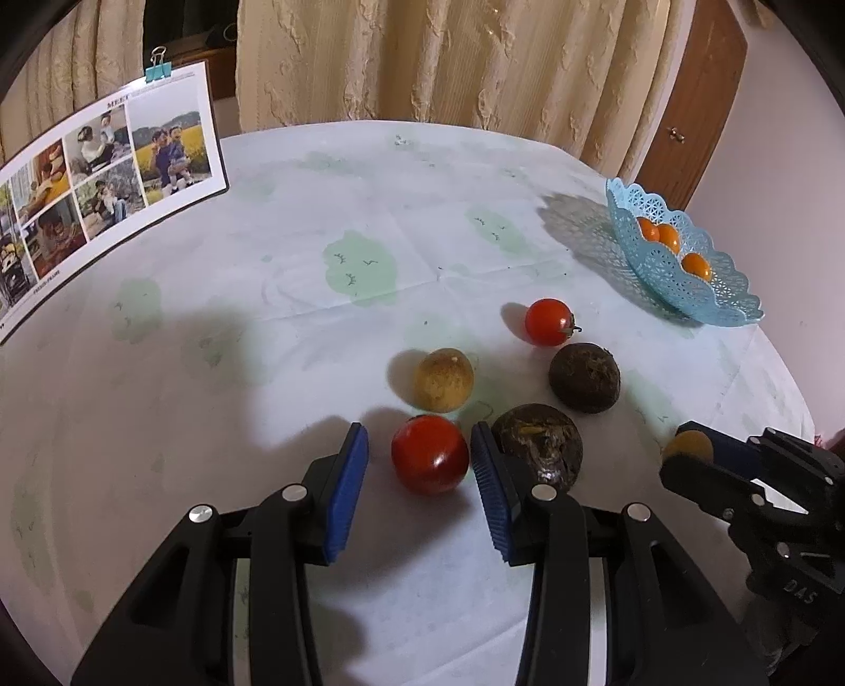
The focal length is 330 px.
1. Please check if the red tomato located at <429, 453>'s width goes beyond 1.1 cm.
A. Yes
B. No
A
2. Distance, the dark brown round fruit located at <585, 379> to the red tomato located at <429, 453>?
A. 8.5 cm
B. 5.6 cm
A
